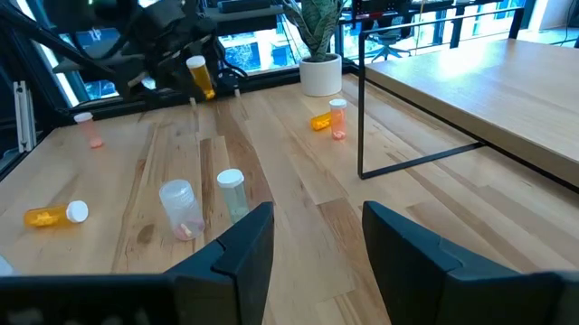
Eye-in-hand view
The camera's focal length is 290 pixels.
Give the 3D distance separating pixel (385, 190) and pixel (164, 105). Straight line: 22.4 inches.
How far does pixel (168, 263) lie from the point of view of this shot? I'd estimate 11.8 inches.
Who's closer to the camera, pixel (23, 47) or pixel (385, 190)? Pixel (385, 190) is nearer.
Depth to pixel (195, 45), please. 17.5 inches, roughly.
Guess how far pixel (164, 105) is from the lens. Roughly 27.5 inches.
